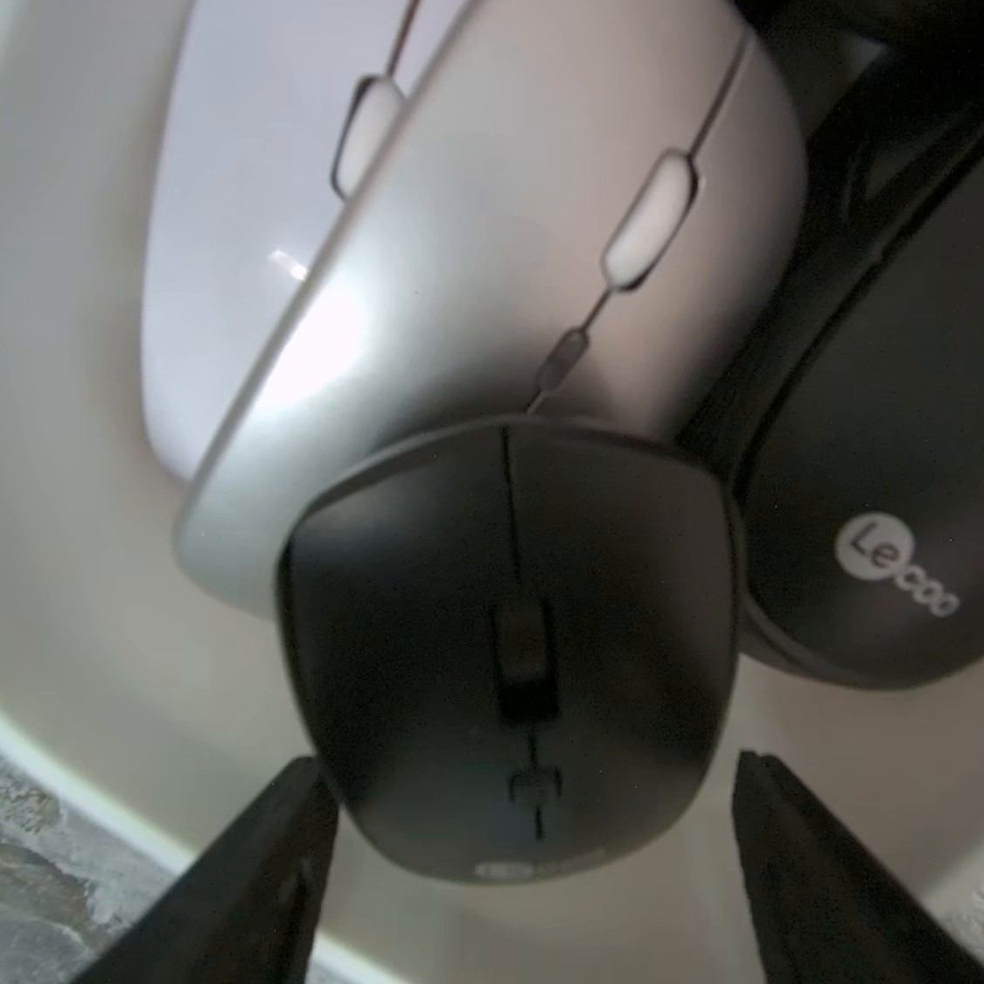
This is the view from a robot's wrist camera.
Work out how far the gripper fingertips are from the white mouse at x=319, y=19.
109 millimetres
